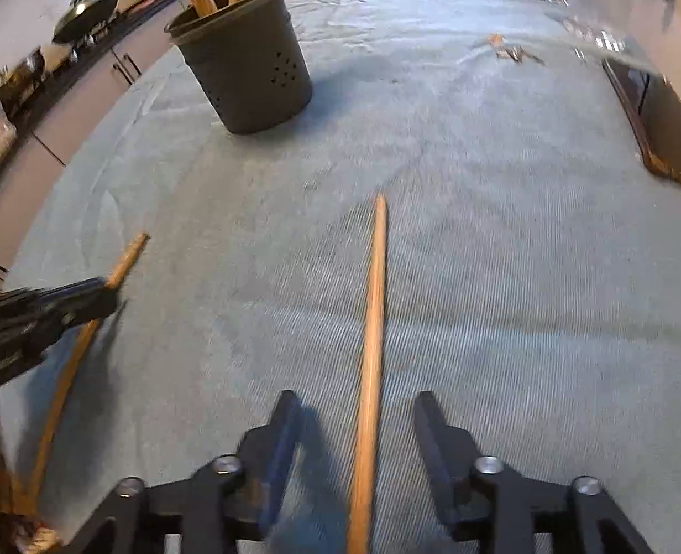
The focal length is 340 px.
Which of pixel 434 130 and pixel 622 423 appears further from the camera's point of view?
pixel 434 130

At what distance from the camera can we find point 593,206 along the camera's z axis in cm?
14.6

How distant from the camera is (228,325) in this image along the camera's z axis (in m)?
0.162

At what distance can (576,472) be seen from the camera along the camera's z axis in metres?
0.095

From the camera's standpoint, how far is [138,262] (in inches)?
7.96

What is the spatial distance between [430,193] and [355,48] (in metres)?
0.200

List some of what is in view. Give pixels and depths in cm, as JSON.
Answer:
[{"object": "thin wooden stick", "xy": [370, 372], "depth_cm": 13.1}]

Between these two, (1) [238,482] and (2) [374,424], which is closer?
(1) [238,482]

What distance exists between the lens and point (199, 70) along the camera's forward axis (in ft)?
0.611

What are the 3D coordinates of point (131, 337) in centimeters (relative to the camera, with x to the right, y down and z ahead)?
(-12.7, 3.3, 17.5)

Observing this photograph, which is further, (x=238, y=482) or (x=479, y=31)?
(x=479, y=31)

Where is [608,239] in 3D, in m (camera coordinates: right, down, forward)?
(0.138, -0.024, 0.135)

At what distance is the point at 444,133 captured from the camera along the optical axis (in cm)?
18.9

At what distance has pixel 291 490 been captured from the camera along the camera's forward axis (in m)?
0.119

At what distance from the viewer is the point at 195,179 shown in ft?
0.736

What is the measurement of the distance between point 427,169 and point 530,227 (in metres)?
0.064

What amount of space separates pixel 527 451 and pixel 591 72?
311mm

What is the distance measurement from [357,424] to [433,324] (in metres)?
0.053
